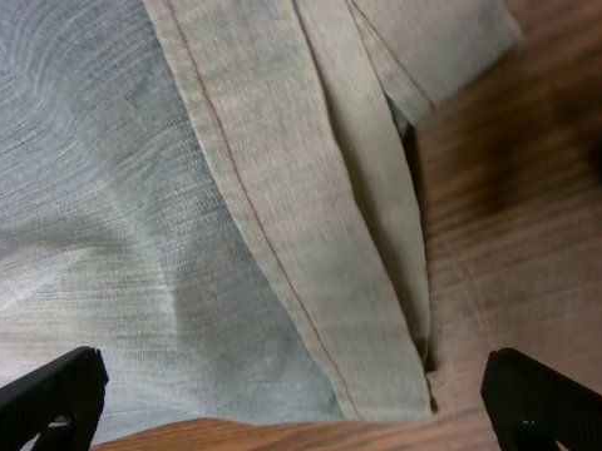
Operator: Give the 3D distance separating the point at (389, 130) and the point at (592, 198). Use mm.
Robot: 61 mm
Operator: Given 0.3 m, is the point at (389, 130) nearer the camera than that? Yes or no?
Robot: yes
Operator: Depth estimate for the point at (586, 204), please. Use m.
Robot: 0.118 m
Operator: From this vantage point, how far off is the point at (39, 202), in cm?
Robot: 17.5 cm
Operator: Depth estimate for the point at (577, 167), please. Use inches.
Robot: 4.5 in
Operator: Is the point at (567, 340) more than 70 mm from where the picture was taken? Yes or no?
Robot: yes
